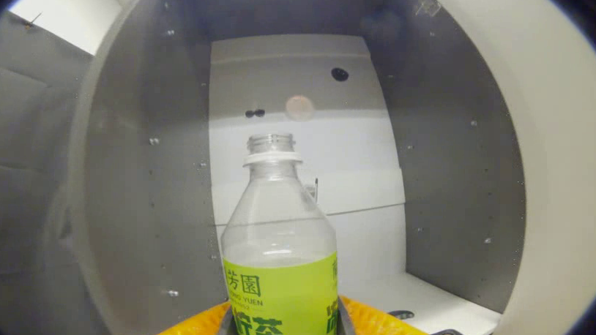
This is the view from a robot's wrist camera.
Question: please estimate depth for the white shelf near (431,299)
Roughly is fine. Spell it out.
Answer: Twenty-six centimetres

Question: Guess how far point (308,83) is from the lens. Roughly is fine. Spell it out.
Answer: Forty-five centimetres

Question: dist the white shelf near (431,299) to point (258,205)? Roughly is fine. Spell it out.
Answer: Thirty-four centimetres

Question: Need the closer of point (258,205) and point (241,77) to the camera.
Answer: Point (258,205)

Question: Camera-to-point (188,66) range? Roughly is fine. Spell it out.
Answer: Twenty-nine centimetres

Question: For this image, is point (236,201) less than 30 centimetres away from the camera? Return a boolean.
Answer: False

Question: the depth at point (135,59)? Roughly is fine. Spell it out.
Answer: Fifteen centimetres

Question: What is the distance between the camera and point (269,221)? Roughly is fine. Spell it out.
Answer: Ten centimetres

